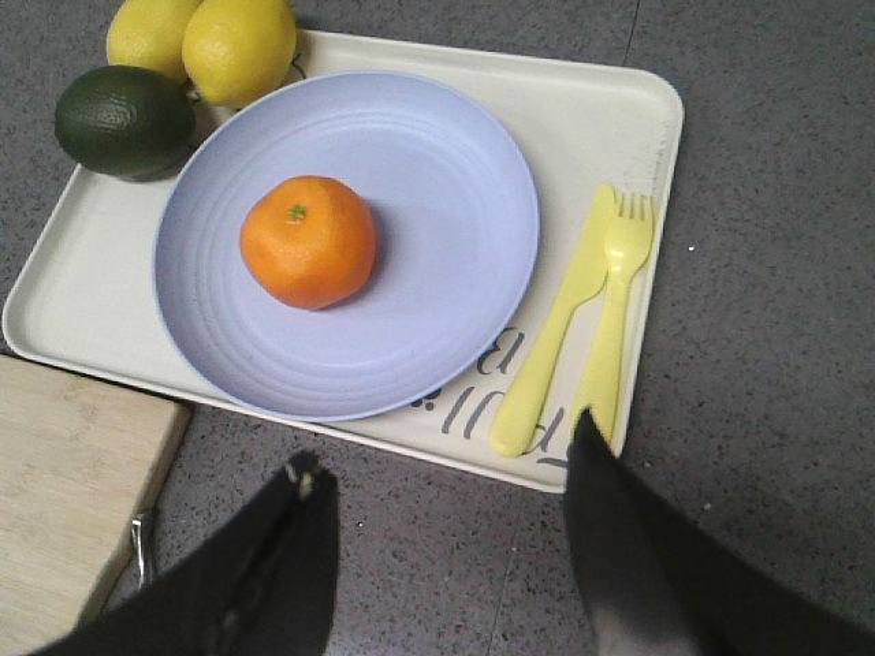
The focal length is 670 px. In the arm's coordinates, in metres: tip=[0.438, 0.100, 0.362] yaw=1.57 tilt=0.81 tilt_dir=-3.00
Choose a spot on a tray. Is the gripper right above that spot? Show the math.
Tray: at (588, 123)
Where the gripper would land: (522, 583)
Gap right in the picture: about 0.060 m
Gap up in the picture: about 0.263 m
Picture right, in the arm's axes = (cos(yaw), sin(yaw)) = (cos(1.57), sin(1.57)) = (0.001, 1.000)
Picture up, in the arm's axes = (-sin(yaw), cos(yaw)) = (-1.000, 0.001)
Move = gap right * picture right + gap up * picture up = 0.060 * (0.001, 1.000) + 0.263 * (-1.000, 0.001) = (-0.263, 0.060) m
New position = tip + move = (0.438, 0.100) + (-0.263, 0.060) = (0.175, 0.160) m
Distance to move = sqrt((-0.263)^2 + 0.060^2) = 0.270 m
Lined up (within 0.02 m)? 0.270 >= 0.02, so no
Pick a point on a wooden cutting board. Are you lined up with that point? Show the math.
Wooden cutting board: at (86, 444)
Where the gripper would land: (522, 583)
Gap right in the picture: about -0.230 m
Gap up in the picture: about 0.075 m
Picture right, in the arm's axes = (cos(yaw), sin(yaw)) = (cos(1.57), sin(1.57)) = (0.001, 1.000)
Picture up, in the arm's axes = (-sin(yaw), cos(yaw)) = (-1.000, 0.001)
Move = gap right * picture right + gap up * picture up = -0.230 * (0.001, 1.000) + 0.075 * (-1.000, 0.001) = (-0.075, -0.230) m
New position = tip + move = (0.438, 0.100) + (-0.075, -0.230) = (0.363, -0.130) m
Distance to move = sqrt((-0.075)^2 + (-0.230)^2) = 0.242 m
Lined up (within 0.02 m)? 0.242 >= 0.02, so no
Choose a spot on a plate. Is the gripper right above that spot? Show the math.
Plate: at (439, 170)
Where the gripper would land: (522, 583)
Gap right in the picture: about -0.033 m
Gap up in the picture: about 0.237 m
Picture right, in the arm's axes = (cos(yaw), sin(yaw)) = (cos(1.57), sin(1.57)) = (0.001, 1.000)
Picture up, in the arm's axes = (-sin(yaw), cos(yaw)) = (-1.000, 0.001)
Move = gap right * picture right + gap up * picture up = -0.033 * (0.001, 1.000) + 0.237 * (-1.000, 0.001) = (-0.237, -0.033) m
New position = tip + move = (0.438, 0.100) + (-0.237, -0.033) = (0.201, 0.067) m
Distance to move = sqrt((-0.237)^2 + (-0.033)^2) = 0.239 m
Lined up (within 0.02 m)? 0.239 >= 0.02, so no
